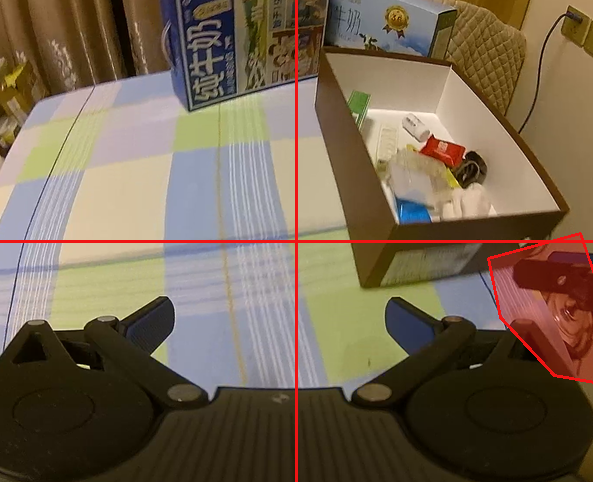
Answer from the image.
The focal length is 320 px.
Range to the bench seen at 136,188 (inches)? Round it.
16
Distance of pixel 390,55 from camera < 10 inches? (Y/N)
N
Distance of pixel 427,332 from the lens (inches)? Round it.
4
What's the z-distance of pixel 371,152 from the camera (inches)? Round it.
19
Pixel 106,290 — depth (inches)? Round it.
12
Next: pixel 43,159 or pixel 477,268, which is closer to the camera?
pixel 477,268
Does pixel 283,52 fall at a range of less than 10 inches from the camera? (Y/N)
N
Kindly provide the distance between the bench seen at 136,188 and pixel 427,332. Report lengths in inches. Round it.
16
